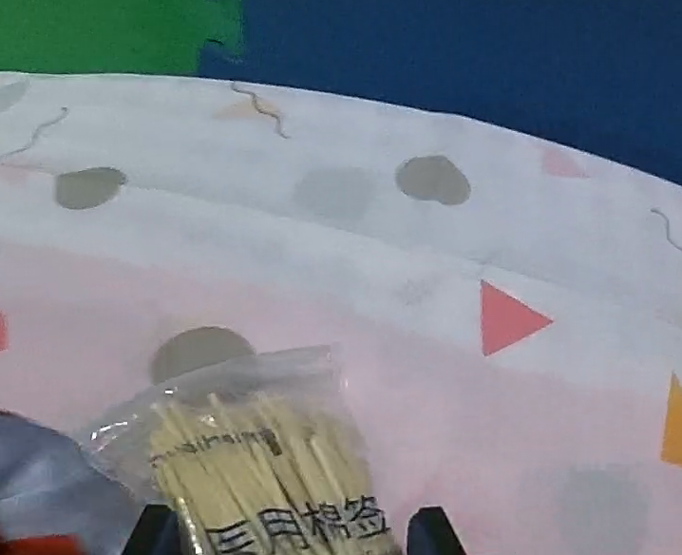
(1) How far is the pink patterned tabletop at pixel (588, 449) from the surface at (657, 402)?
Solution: 36 mm.
